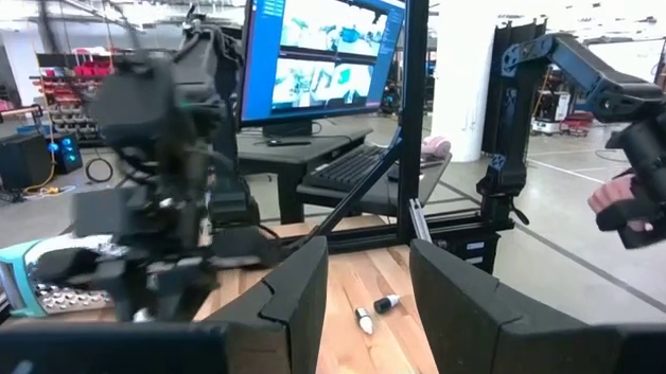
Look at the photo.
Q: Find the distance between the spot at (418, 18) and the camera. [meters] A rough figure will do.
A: Approximately 0.63 m.
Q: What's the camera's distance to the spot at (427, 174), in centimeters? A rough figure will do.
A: Somewhere near 114 cm.
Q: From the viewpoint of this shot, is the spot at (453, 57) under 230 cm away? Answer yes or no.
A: No
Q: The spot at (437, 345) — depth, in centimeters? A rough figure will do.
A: It's 8 cm away.
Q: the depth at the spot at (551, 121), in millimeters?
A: Maybe 5436 mm.
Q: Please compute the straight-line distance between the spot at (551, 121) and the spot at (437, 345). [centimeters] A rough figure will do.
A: 649 cm or so.
